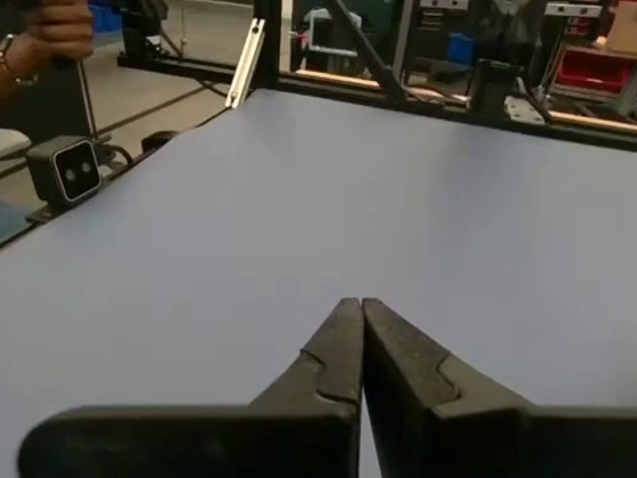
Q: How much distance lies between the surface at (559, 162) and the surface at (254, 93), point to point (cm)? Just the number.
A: 45.1
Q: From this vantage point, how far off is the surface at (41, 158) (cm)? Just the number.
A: 33.4
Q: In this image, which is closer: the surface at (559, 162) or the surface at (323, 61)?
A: surface at (559, 162)
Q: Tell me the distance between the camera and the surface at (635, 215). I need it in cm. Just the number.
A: 43.9
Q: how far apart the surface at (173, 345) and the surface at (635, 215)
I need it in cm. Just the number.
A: 46.2
